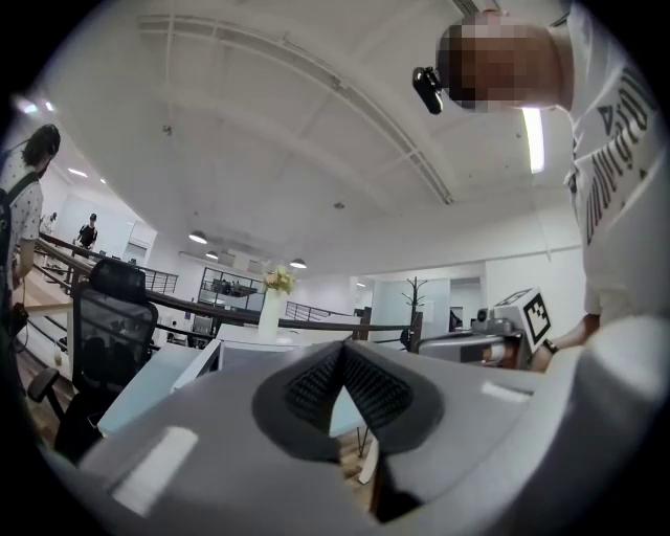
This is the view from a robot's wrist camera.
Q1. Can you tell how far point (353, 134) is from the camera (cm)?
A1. 191.7 cm

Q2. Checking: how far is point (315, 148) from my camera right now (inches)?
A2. 87.1 in

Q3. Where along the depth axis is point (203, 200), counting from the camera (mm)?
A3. 3306 mm

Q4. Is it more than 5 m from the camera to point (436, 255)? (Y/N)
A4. N

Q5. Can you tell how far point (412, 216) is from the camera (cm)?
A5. 325.7 cm

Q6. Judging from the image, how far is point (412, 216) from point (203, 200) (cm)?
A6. 534.1 cm

